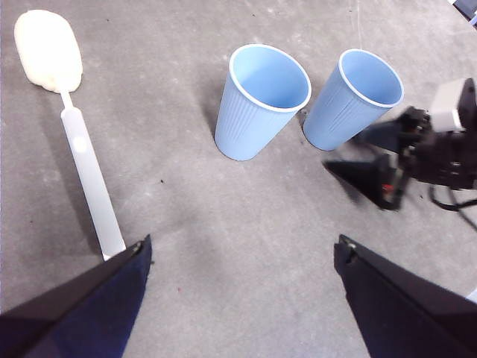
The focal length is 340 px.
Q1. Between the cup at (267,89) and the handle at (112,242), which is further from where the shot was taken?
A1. The cup, I'd say.

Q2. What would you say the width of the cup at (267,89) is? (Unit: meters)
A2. 0.077 meters

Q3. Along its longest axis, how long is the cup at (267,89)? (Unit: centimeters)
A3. Estimated 11.5 centimeters.

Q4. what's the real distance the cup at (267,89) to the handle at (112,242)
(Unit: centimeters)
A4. Looks like 22.7 centimeters.

